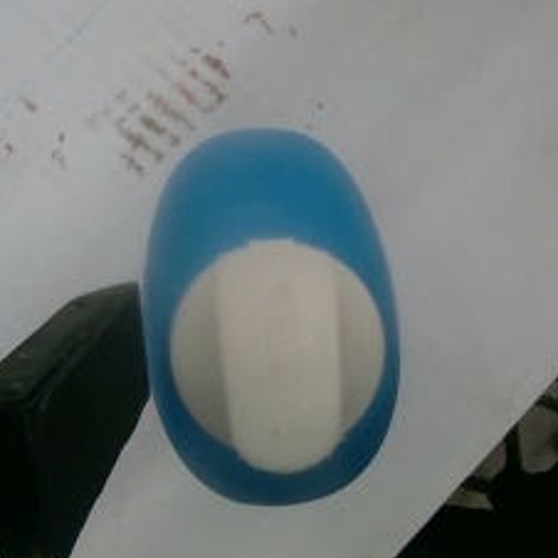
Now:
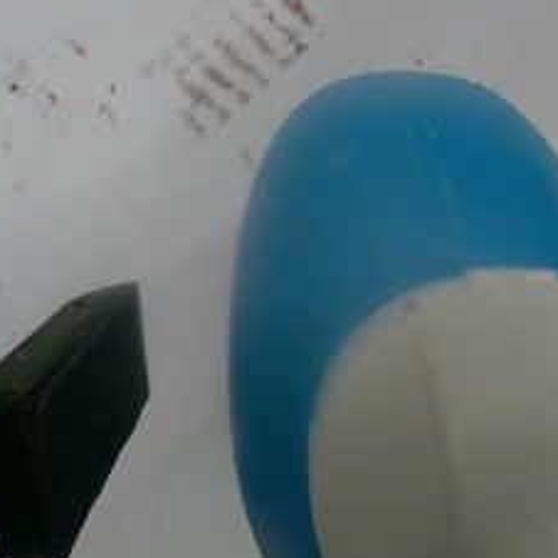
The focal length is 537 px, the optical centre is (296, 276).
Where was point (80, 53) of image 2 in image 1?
[32, 109]
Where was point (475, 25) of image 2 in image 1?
[364, 74]
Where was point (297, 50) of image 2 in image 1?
[218, 99]
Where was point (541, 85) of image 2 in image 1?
[421, 119]
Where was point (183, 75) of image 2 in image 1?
[122, 124]
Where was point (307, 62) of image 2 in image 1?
[226, 109]
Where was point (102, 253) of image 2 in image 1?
[58, 278]
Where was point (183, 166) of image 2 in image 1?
[126, 200]
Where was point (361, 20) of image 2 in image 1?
[270, 73]
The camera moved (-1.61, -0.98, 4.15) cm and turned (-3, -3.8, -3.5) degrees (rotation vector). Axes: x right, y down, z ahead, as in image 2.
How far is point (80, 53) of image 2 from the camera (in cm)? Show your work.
Same point in image 1: (32, 109)
Lens distortion: small
Corrected for the turn = (32, 109) rotated by (3, 3.8, 3.5) degrees = (82, 68)
Disparity in y = 68 - 53 = 15 px
Pixels from centre = 68 - 276 = -208 px
Depth = (focal length * move down - pixels from centre * move ahead) / disparity = (537 * (-0.98) - (-208) * 4.15) / 15 = (-526.26 - (-863.2)) / 15 = 336.94 / 15 = 22.5 cm
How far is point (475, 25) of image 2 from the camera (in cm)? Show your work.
Same point in image 1: (364, 74)
Lens distortion: small
Corrected for the turn = (364, 74) rotated by (3, 3.8, 3.5) degrees = (416, 44)
Disparity in x = 416 - 475 = -59 px
Pixels from centre = 416 - 296 = 120 px
Depth = (focal length * move right - pixels from centre * move ahead) / disparity = (537 * (-1.61) - 120 * 4.15) / (-59) = (-864.57 - 498) / (-59) = -1362.57 / (-59) = 23.1 cm
